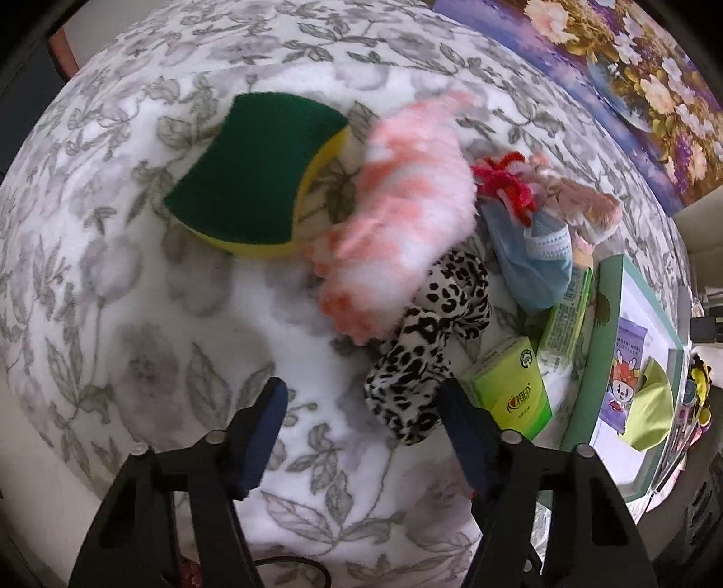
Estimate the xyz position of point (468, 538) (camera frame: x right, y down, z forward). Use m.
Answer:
(0.082, 0.172, 0.145)

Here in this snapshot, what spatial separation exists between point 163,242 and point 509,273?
215 mm

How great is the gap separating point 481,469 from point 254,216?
132 mm

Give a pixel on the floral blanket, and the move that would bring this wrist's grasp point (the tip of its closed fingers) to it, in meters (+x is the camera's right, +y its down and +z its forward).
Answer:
(135, 316), offset (-0.134, -0.031, -0.005)

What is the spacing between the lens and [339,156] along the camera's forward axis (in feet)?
0.513

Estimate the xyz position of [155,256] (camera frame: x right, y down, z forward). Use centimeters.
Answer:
(-12.3, -3.3, 13.1)

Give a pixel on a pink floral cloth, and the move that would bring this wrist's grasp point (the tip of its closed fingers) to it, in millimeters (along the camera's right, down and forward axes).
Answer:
[583, 204], offset (116, -90, -29)

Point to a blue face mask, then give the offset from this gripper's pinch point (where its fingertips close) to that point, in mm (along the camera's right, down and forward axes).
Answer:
(537, 258), offset (99, -64, -1)

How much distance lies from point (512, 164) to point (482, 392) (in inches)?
5.21

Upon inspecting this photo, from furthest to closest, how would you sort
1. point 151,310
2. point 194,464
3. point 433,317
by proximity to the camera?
1. point 151,310
2. point 433,317
3. point 194,464

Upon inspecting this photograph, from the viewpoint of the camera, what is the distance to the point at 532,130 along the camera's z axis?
193 millimetres

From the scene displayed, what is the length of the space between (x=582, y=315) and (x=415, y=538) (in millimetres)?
180

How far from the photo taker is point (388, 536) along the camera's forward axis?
13.7 cm

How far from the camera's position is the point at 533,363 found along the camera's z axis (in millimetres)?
139

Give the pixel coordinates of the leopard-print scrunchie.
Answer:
(425, 344)

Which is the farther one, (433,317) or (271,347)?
(271,347)

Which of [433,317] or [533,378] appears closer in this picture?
[433,317]

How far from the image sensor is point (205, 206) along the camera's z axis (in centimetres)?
11.1

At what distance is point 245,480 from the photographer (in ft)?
0.211

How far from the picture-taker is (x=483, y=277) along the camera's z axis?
0.418 feet

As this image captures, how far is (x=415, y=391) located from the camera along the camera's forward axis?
0.111 m
